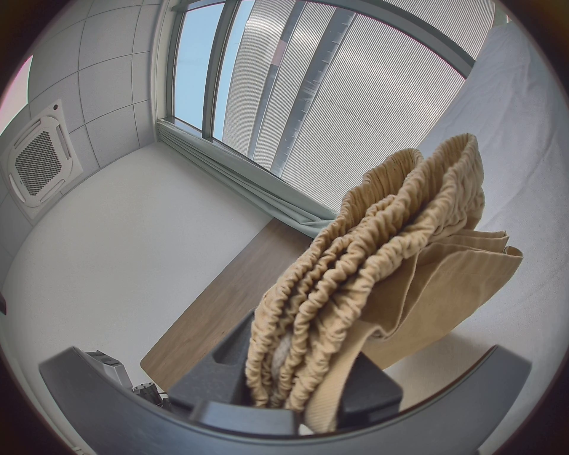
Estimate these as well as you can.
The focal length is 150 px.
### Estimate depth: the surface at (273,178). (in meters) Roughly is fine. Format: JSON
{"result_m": 1.13}

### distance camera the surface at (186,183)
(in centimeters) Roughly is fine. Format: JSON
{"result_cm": 132}

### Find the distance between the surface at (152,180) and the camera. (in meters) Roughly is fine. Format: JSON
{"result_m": 1.22}

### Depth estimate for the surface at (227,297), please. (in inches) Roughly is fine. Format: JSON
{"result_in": 34}

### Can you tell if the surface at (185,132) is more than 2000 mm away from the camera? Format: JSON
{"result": false}

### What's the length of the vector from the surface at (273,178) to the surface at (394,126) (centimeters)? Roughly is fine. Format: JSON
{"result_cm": 87}

